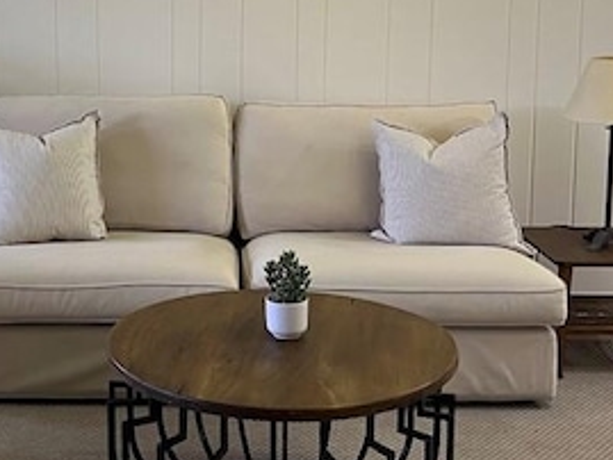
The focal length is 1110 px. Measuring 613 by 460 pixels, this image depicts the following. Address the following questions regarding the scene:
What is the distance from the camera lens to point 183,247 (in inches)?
137

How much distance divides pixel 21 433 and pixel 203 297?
684mm

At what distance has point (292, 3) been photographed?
4044 millimetres

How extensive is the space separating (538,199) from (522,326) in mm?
1045

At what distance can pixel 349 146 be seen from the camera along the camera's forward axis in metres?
3.83

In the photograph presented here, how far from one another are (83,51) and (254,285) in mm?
1260

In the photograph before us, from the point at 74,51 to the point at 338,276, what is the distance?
1441mm

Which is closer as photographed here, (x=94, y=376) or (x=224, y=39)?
(x=94, y=376)

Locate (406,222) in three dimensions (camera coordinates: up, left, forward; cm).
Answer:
(3, -32, 361)

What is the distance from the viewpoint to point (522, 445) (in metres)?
3.18

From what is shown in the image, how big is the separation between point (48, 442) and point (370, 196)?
1.39 meters

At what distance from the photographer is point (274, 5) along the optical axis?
4040 millimetres

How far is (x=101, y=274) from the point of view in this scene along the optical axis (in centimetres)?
321

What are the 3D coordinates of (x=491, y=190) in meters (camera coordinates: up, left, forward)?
(0.13, -0.58, 3.62)

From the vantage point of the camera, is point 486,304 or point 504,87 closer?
point 486,304

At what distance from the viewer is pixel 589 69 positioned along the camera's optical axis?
3.83 metres

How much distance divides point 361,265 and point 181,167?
789mm

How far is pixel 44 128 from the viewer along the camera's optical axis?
375 cm

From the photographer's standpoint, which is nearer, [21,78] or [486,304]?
[486,304]

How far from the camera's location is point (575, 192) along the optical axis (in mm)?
4287

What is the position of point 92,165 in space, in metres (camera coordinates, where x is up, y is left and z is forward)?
(0.21, 0.70, 3.58)
